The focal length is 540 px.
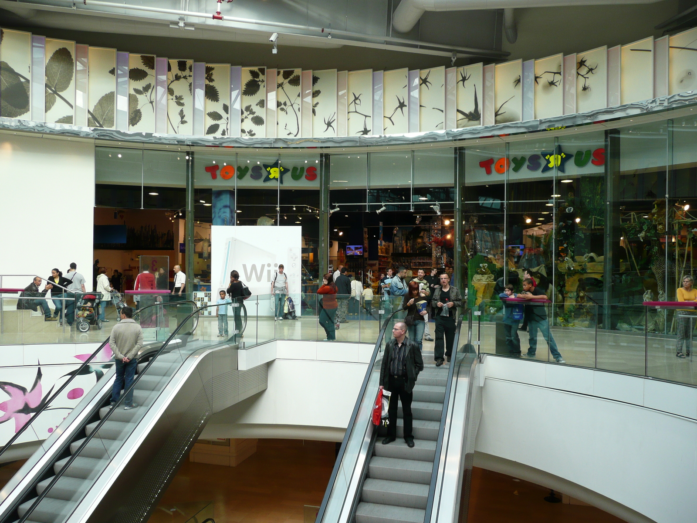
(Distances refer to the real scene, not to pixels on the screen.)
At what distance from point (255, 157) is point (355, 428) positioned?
11.7 meters

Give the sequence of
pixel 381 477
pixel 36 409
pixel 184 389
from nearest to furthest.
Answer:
pixel 381 477, pixel 184 389, pixel 36 409

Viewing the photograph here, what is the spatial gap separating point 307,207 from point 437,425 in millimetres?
10539

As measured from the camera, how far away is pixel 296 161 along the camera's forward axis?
56.5 feet

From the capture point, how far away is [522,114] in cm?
1470

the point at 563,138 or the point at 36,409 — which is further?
the point at 563,138

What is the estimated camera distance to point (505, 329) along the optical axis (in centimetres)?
1002

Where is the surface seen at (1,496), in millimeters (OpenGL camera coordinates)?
(-4461, -3016, -6980)

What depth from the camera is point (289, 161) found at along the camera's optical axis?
681 inches

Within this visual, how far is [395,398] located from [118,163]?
12.9 m

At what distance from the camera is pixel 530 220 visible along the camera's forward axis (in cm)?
1507

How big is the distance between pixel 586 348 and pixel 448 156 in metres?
8.57

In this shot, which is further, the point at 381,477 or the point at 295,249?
the point at 295,249

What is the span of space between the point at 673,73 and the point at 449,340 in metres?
8.54

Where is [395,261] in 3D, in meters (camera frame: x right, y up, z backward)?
(1.57, -0.01, -18.05)

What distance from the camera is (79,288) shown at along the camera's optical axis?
13.8 m

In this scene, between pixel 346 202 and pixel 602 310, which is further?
pixel 346 202

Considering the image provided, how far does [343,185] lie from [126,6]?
24.9 feet

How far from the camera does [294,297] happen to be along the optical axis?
11.9 m

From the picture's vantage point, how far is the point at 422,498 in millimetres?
6691

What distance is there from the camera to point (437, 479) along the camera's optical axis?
21.1 ft

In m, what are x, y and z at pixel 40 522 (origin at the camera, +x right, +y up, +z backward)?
(-3.63, -3.08, -6.41)

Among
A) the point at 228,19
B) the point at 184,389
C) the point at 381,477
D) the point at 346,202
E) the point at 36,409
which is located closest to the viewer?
the point at 381,477
